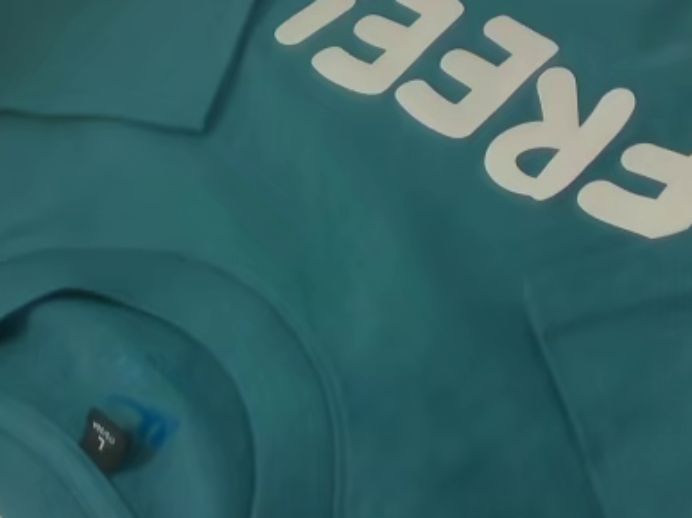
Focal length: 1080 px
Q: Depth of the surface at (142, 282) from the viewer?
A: about 36.3 centimetres
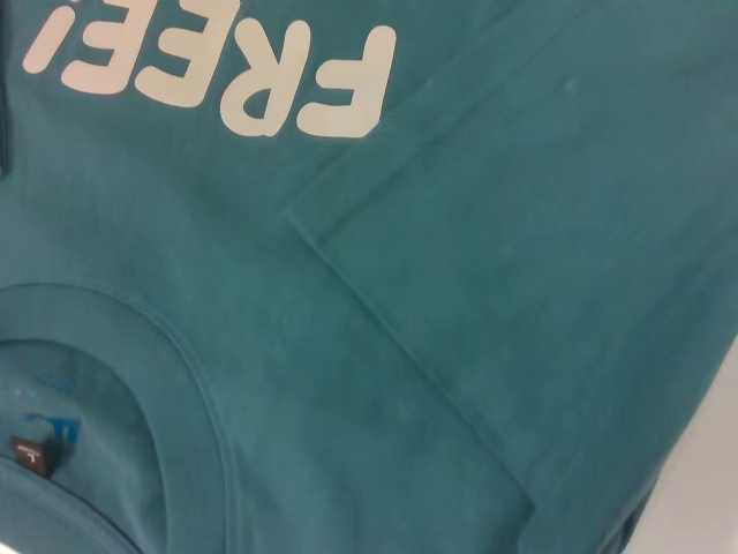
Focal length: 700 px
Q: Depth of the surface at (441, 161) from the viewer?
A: about 26.4 centimetres
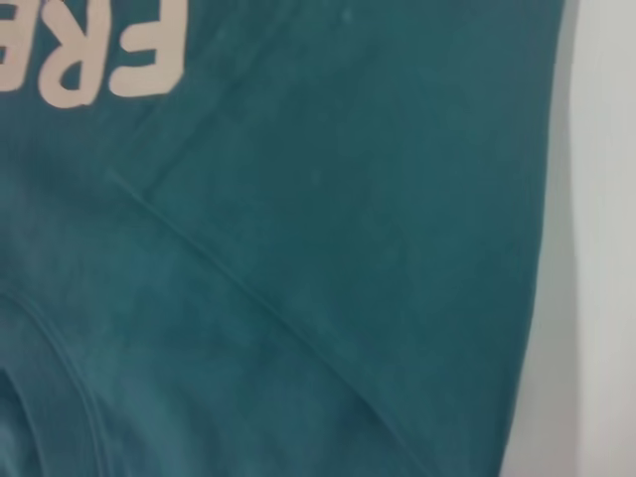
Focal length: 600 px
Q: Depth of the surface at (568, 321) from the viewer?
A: about 20.2 centimetres
